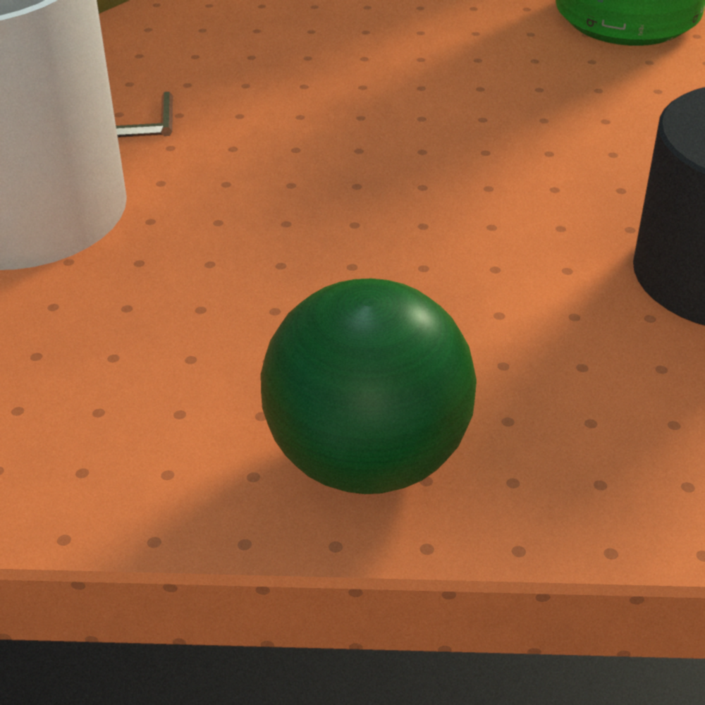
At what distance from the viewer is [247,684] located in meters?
1.211

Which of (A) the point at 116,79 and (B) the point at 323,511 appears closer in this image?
(B) the point at 323,511

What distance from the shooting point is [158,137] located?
469 millimetres

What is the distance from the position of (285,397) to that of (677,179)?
5.56 inches

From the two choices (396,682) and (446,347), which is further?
(396,682)

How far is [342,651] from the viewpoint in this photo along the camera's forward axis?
4.068 ft

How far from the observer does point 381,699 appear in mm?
1198

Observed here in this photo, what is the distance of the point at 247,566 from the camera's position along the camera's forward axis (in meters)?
0.314

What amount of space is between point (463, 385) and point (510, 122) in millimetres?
197

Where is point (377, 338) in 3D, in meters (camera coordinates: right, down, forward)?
(0.006, -0.004, 0.298)

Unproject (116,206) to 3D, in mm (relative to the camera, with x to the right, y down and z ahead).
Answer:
(-82, -51, 424)

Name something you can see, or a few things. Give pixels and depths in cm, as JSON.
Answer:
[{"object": "ball", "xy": [368, 385], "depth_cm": 29.5}]

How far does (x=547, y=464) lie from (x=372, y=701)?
0.911 meters

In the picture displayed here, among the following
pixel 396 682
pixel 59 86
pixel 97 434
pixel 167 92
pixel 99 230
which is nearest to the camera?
pixel 97 434

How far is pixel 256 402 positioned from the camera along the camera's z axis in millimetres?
359

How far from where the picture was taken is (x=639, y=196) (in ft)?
1.436

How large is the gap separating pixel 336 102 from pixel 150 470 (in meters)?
0.205

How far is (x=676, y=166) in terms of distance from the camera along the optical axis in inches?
14.21
